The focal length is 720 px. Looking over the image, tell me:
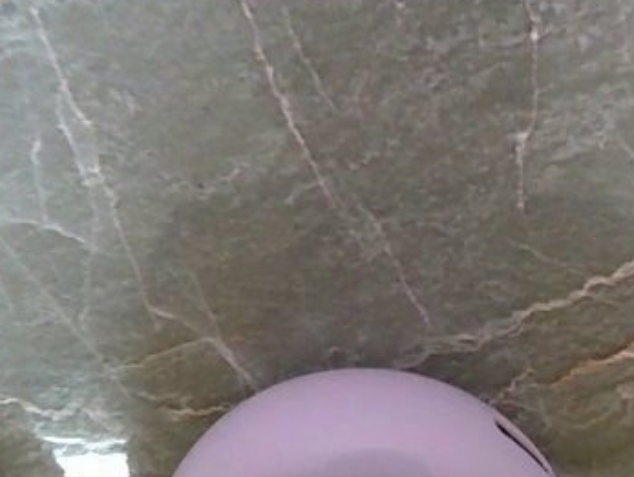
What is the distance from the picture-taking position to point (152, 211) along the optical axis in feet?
0.282

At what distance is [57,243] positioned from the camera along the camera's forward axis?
0.291ft

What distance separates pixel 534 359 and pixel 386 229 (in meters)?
0.024

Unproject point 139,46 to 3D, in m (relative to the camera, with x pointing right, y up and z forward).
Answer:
(-0.019, 0.021, 0.080)

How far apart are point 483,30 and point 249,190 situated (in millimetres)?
31

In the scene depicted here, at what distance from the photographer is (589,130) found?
76 mm

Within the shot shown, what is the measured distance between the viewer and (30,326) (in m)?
0.093

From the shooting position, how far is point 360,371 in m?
0.081

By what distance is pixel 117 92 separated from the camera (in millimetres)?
82

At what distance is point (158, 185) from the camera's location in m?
0.085

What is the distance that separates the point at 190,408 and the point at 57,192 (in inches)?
1.25

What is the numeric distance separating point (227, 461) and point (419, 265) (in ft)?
0.101

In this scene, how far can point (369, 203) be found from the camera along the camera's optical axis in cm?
8.2

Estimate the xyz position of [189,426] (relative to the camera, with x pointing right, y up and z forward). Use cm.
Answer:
(-1.7, -2.5, 9.4)

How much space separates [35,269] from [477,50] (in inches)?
2.31

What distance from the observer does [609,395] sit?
0.086m

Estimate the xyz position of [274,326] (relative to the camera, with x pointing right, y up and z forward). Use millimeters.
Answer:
(-5, -11, 88)
